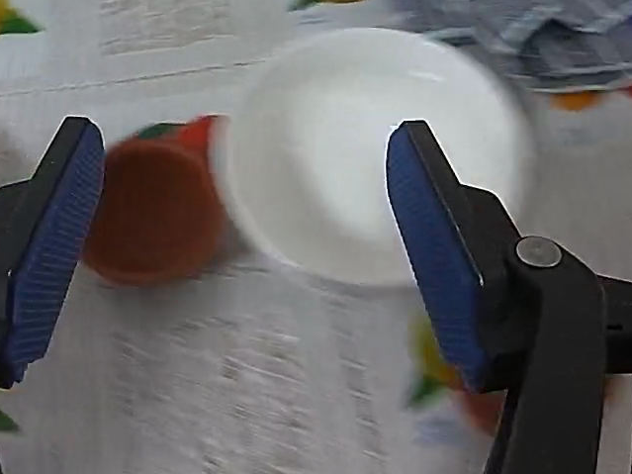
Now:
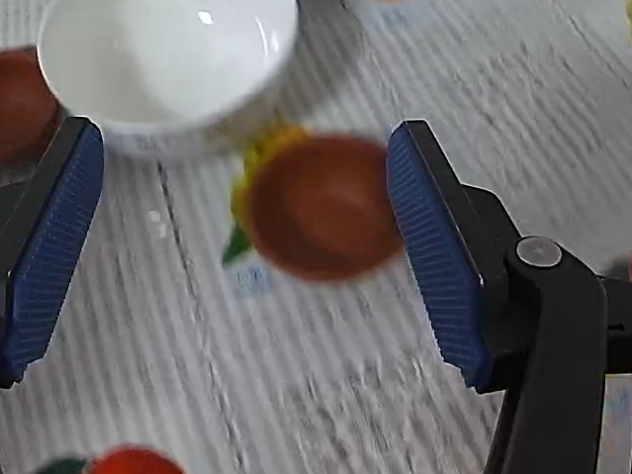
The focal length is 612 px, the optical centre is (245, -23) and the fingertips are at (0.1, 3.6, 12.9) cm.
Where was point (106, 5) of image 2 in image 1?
[280, 100]
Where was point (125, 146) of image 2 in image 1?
[298, 278]
